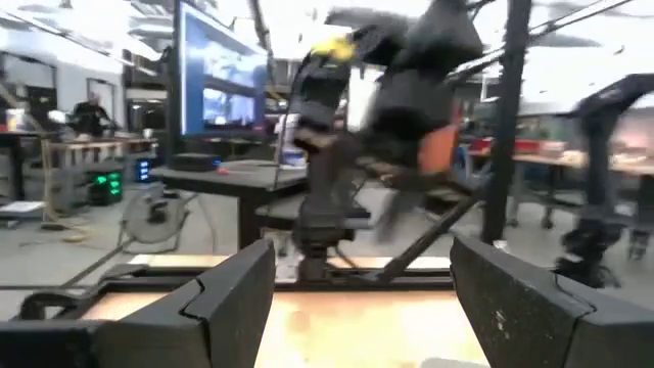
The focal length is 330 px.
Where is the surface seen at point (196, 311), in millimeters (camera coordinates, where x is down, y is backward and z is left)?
(23, -61, 25)

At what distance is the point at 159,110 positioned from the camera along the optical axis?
535.6 centimetres

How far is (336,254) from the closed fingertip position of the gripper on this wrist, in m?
0.651

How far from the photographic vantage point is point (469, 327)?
0.534 metres

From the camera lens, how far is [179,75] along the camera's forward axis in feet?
3.332

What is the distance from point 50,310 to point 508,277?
2.109 feet

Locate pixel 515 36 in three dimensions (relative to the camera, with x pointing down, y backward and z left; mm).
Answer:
(-285, -618, -350)

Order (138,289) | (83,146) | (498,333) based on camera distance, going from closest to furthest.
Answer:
(498,333), (138,289), (83,146)

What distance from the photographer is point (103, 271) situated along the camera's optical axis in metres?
2.537

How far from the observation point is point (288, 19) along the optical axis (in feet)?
14.185

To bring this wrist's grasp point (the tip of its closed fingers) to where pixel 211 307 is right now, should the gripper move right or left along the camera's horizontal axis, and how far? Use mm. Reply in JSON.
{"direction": "left", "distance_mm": 33}

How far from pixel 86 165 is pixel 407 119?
16.504 feet

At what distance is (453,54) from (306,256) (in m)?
0.466

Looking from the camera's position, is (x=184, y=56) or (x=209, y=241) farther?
(x=209, y=241)

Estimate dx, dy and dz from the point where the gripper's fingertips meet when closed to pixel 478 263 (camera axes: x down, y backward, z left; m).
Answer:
(0.001, 0.022, -0.029)

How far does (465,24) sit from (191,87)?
3.173 feet

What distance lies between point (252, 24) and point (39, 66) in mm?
2974

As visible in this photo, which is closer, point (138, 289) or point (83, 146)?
point (138, 289)

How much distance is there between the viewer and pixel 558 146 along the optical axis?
151.42 inches

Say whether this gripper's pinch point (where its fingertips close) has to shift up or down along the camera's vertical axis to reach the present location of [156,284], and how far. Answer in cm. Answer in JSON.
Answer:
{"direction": "down", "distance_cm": 15.4}

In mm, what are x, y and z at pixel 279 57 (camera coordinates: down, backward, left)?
(-1800, -4586, 700)

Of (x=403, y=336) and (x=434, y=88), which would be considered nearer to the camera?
(x=434, y=88)

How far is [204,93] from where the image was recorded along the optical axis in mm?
1144

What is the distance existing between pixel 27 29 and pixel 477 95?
20.070ft

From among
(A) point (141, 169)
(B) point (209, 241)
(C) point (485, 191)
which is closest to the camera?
(C) point (485, 191)

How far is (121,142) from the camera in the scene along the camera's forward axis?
4.792 metres

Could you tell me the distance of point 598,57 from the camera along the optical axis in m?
4.369
